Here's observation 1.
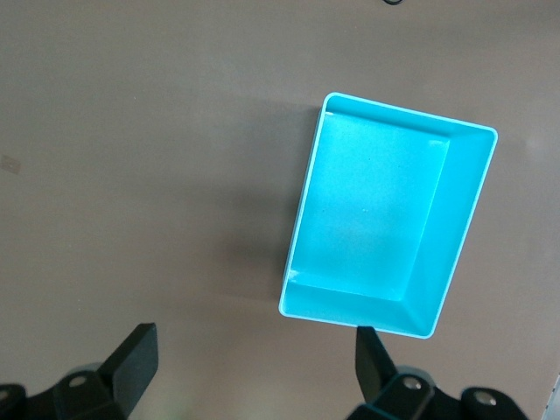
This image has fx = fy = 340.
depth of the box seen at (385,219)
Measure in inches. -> roughly 22.4 in
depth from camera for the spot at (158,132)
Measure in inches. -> roughly 20.9 in
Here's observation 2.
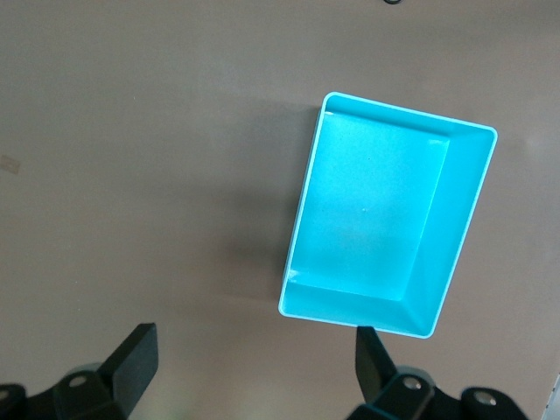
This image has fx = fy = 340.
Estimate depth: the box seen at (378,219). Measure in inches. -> roughly 22.4 in
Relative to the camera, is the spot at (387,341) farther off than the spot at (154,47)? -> yes
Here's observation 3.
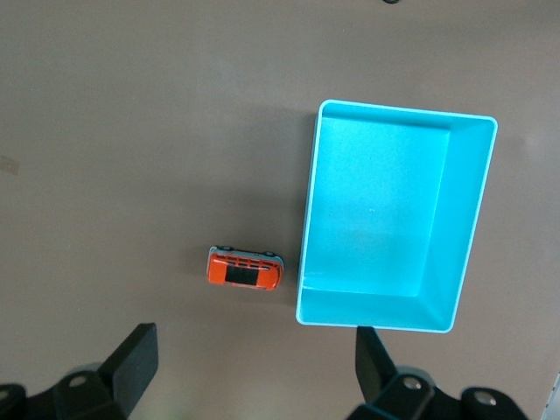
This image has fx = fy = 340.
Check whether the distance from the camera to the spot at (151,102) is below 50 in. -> yes
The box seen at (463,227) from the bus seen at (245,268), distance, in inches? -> roughly 12.9 in
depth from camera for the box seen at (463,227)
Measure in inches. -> roughly 19.1 in
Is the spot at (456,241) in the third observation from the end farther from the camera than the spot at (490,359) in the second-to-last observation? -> no
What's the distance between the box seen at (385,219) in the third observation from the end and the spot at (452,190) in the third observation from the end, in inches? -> roughly 4.4 in
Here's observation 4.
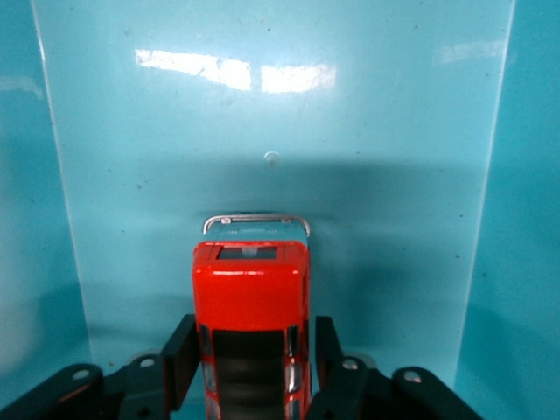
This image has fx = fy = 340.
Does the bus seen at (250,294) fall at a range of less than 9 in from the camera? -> yes
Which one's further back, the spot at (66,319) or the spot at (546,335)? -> the spot at (66,319)
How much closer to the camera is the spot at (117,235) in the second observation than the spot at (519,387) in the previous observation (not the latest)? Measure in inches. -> 3.5 in
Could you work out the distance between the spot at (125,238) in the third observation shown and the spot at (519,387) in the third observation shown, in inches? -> roughly 31.1 in
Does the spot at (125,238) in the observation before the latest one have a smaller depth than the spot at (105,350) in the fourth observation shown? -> no
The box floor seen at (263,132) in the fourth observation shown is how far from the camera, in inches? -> roughly 6.5 in
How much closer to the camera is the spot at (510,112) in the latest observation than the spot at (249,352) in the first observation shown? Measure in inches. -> 18.3 in
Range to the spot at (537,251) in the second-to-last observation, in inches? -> roughly 23.4 in
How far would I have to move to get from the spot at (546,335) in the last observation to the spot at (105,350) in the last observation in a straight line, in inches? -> roughly 8.8 in
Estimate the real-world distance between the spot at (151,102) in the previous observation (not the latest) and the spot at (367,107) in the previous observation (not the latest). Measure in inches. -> roughly 12.8 in
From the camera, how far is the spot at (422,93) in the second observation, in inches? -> roughly 20.9 in
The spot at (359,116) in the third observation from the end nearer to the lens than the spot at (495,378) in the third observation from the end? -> yes
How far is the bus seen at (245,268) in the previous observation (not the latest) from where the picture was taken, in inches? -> roughly 20.7 in
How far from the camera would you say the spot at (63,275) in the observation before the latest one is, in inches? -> roughly 22.6 in
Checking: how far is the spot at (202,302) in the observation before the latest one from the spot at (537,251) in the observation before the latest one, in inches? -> roughly 23.6 in
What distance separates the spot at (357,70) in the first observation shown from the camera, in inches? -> roughly 20.5 in
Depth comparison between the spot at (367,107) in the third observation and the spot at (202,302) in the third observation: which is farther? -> the spot at (202,302) in the third observation
